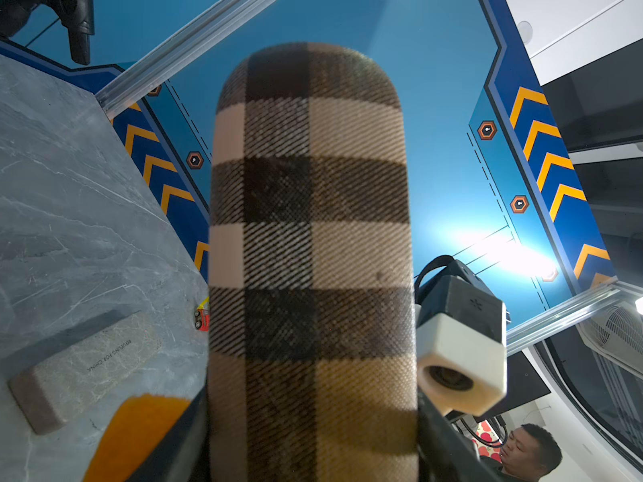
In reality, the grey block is 2.5 inches wide.
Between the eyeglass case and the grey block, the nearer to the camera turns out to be the eyeglass case.
